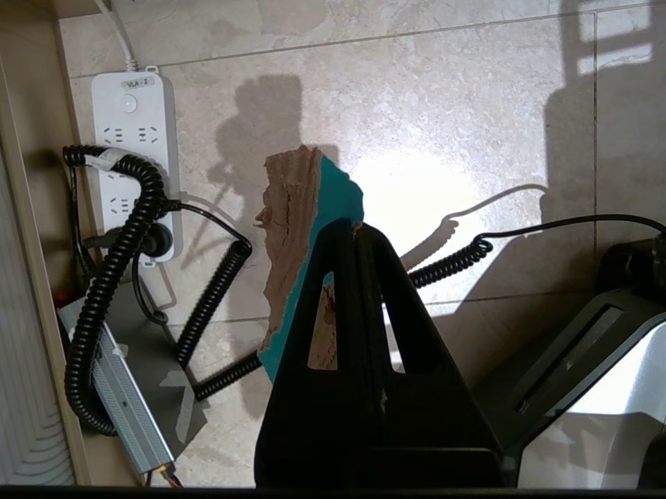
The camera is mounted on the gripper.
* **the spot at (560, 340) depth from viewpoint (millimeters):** 418
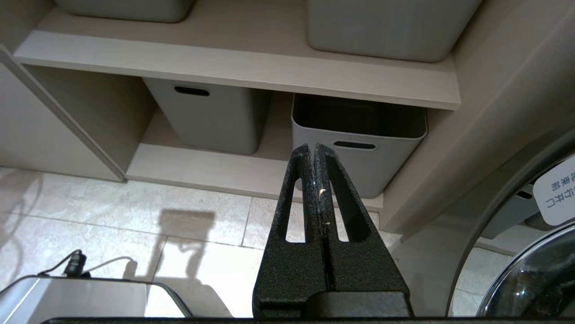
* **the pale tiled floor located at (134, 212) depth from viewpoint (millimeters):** 802
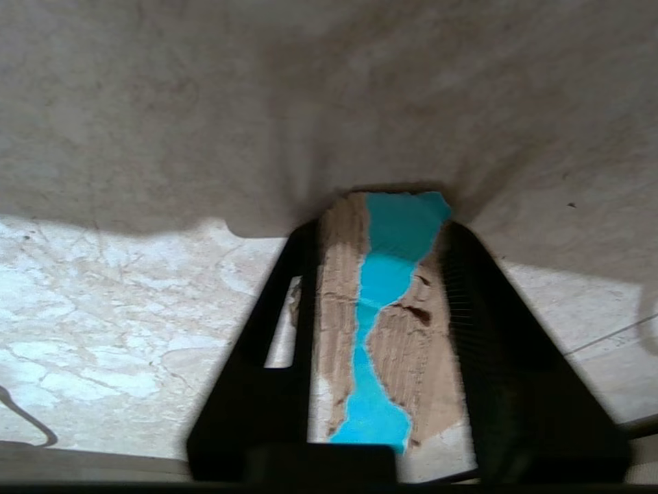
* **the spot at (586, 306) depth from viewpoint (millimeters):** 159
